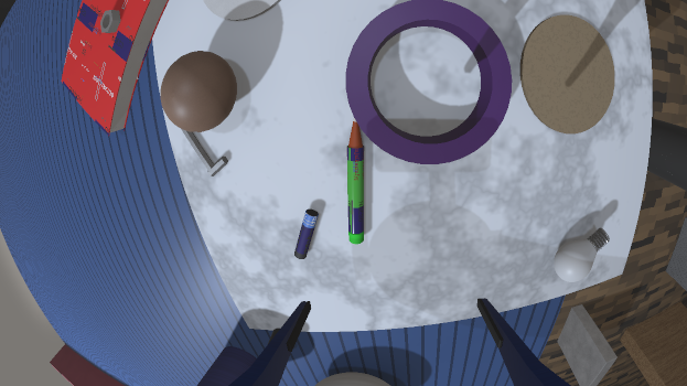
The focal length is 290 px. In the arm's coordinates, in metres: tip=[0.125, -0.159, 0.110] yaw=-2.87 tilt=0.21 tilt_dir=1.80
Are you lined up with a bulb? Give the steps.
Bulb: at (579, 256)
Where the gripper would land: (393, 204)
Offset right in the image ≈ 0.156 m
Offset up in the image ≈ -0.042 m
Image right, in the arm's axes = (cos(yaw), sin(yaw)) = (cos(-2.87), sin(-2.87)) = (-0.963, -0.268)
Image up, in the arm's axes = (-sin(yaw), cos(yaw)) = (0.268, -0.963)
Move = offset right × image right + offset up × image up = 0.156 × (-0.963, -0.268) + (-0.042) × (0.268, -0.963) = (-0.161, -0.001) m
Goal = tip + move = (0.125, -0.159) + (-0.161, -0.001) = (-0.036, -0.160) m
Length of the move = √((-0.161)² + (-0.001)²) = 0.161 m
Lined up (within 0.02 m)? 0.161 ≥ 0.02, so no
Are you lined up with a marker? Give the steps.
Marker: at (355, 185)
Where the gripper would land: (393, 204)
Offset right in the image ≈ -0.026 m
Offset up in the image ≈ 0.020 m
Image right, in the arm's axes = (cos(yaw), sin(yaw)) = (cos(-2.87), sin(-2.87)) = (-0.963, -0.268)
Image up, in the arm's axes = (-sin(yaw), cos(yaw)) = (0.268, -0.963)
Move = offset right × image right + offset up × image up = -0.026 × (-0.963, -0.268) + 0.020 × (0.268, -0.963) = (0.030, -0.012) m
Goal = tip + move = (0.125, -0.159) + (0.030, -0.012) = (0.155, -0.171) m
Length of the move = √(0.030² + (-0.012)²) = 0.032 m
Lined up (within 0.02 m)? 0.032 ≥ 0.02, so no
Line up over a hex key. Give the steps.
Hex key: at (204, 156)
Where the gripper would land: (393, 204)
Offset right in the image ≈ -0.150 m
Offset up in the image ≈ 0.043 m
Image right, in the arm's axes = (cos(yaw), sin(yaw)) = (cos(-2.87), sin(-2.87)) = (-0.963, -0.268)
Image up, in the arm's axes = (-sin(yaw), cos(yaw)) = (0.268, -0.963)
Move = offset right × image right + offset up × image up = -0.150 × (-0.963, -0.268) + 0.043 × (0.268, -0.963) = (0.156, -0.001) m
Goal = tip + move = (0.125, -0.159) + (0.156, -0.001) = (0.281, -0.160) m
Length of the move = √(0.156² + (-0.001)²) = 0.156 m
Lined up before moving (within 0.02 m)? 0.156 ≥ 0.02, so no
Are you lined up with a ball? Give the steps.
Ball: at (199, 92)
Where the gripper would land: (393, 204)
Offset right in the image ≈ -0.112 m
Offset up in the image ≈ 0.093 m
Image right, in the arm's axes = (cos(yaw), sin(yaw)) = (cos(-2.87), sin(-2.87)) = (-0.963, -0.268)
Image up, in the arm's axes = (-sin(yaw), cos(yaw)) = (0.268, -0.963)
Move = offset right × image right + offset up × image up = -0.112 × (-0.963, -0.268) + 0.093 × (0.268, -0.963) = (0.133, -0.060) m
Goal = tip + move = (0.125, -0.159) + (0.133, -0.060) = (0.258, -0.219) m
Length of the move = √(0.133² + (-0.060)²) = 0.146 m
Lined up (within 0.02 m)? 0.146 ≥ 0.02, so no
